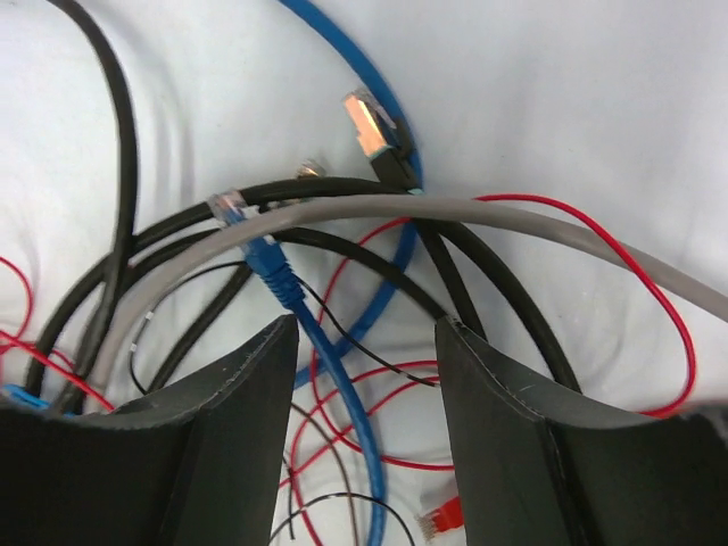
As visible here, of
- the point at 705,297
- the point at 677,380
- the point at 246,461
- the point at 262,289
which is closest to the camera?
the point at 246,461

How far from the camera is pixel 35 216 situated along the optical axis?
0.20 meters

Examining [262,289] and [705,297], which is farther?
[262,289]

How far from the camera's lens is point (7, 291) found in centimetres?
21.1

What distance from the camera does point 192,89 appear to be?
172 mm

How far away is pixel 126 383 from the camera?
20.0cm

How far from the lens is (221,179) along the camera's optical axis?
17.5 centimetres

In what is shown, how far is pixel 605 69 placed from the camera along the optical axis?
0.14 metres

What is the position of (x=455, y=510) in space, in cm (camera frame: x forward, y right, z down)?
(16.2, 3.2, 8.6)

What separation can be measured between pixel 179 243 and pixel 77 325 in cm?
7.6

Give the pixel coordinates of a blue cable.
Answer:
(341, 388)

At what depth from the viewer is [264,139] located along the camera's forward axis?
0.17m

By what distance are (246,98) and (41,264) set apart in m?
0.13

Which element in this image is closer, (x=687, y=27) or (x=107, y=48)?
(x=687, y=27)

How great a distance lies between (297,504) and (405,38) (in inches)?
7.41

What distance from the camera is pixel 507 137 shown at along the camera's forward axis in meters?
0.15

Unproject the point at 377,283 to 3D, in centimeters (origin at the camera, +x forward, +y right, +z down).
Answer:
(16.5, 0.3, 0.3)

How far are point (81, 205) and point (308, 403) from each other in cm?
13.2
